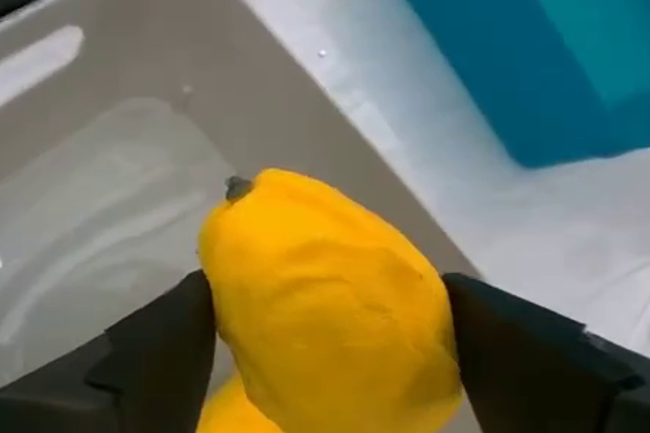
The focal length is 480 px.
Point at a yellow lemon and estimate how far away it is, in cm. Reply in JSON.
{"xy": [326, 317], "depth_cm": 8.7}
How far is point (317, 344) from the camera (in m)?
0.09
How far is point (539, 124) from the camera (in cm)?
26.8
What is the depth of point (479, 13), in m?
0.26
